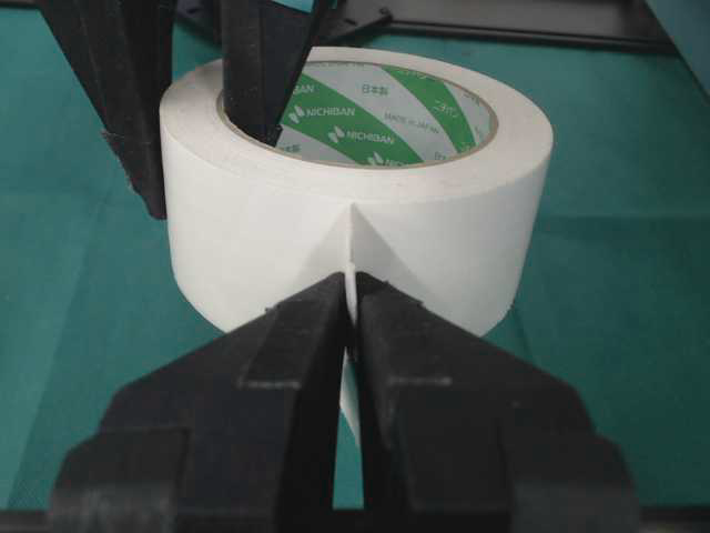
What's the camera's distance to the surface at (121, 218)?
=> approx. 42.5 cm
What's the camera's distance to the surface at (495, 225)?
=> approx. 17.8 cm
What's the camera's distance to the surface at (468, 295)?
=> approx. 18.4 cm
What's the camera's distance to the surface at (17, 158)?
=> approx. 45.6 cm
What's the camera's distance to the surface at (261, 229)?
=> approx. 17.3 cm
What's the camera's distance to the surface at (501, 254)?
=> approx. 18.5 cm
